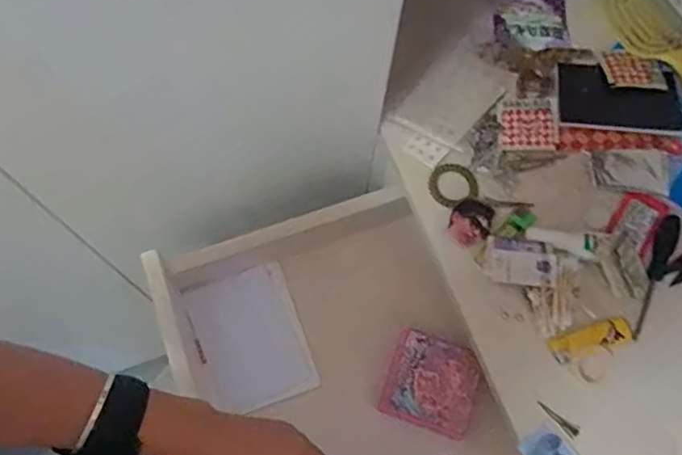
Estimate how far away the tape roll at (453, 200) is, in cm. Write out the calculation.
Edge pixels: (427, 186), (479, 186)
Actual size ≈ 5.5 cm
Size in the image = 479 - 427 = 52 px
Focal length ≈ 570 px
Depth = focal length · actual size / size in the image = 570 · 5.5 / 52 = 60.3 cm
